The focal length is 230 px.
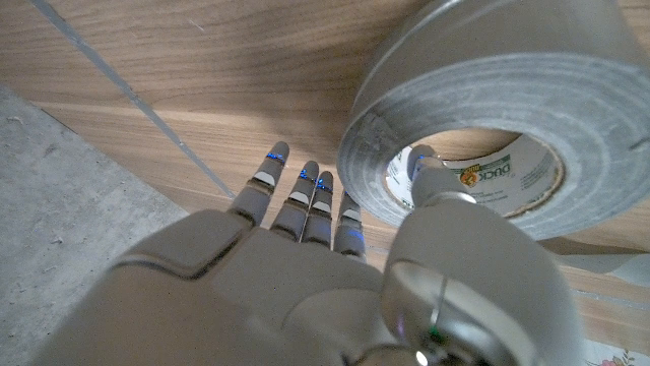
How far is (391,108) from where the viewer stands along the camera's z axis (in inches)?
3.53

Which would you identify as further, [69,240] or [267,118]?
[69,240]

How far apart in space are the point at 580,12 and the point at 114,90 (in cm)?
32.7

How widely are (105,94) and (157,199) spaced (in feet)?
0.940

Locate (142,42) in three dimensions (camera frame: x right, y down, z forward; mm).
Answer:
(-136, -100, 164)

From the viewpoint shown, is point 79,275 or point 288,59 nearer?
point 288,59

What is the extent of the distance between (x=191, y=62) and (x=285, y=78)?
0.075 metres

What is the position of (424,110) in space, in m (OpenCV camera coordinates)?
(0.036, -0.029, 0.087)

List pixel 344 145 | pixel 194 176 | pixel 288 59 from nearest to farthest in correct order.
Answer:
pixel 344 145 < pixel 288 59 < pixel 194 176

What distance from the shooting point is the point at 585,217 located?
4.17 inches

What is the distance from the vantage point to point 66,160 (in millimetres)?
333

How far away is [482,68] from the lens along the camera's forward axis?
6.9 cm

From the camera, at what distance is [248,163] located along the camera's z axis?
267 mm

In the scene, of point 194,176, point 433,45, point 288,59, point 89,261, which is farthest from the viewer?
point 89,261

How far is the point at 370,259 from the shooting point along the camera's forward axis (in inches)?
17.63

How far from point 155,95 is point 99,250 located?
1.144ft

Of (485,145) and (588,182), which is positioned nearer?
(588,182)

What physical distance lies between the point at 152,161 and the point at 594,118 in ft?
1.447

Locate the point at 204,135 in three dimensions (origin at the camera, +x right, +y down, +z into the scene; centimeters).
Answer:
(-13.4, -5.5, 24.3)

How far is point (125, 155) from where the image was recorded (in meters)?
0.349

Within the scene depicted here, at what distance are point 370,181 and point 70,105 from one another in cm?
36.8

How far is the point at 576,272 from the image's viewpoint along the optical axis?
26.1 cm

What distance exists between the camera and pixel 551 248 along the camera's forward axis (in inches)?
8.79
